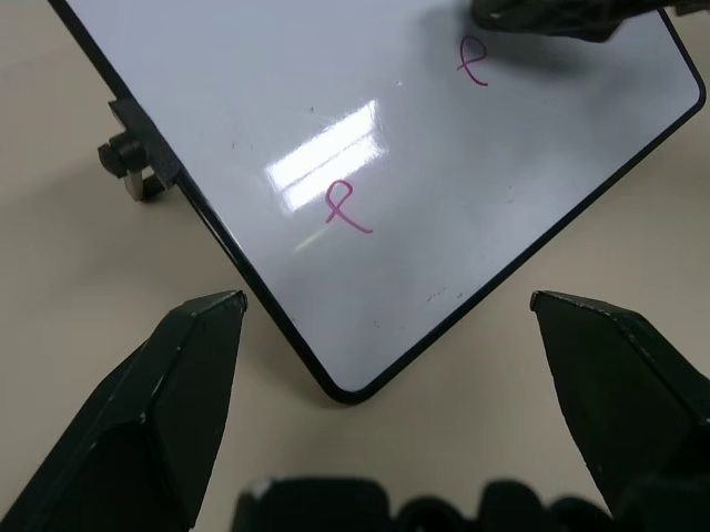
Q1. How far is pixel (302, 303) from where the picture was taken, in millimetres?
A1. 165 mm

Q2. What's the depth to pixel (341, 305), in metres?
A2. 0.170 m

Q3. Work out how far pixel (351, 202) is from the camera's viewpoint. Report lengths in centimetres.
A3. 17.6 cm

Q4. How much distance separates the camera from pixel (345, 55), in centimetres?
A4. 18.1 cm

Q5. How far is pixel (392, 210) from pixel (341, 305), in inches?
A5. 1.8 in

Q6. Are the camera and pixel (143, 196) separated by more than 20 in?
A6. nope

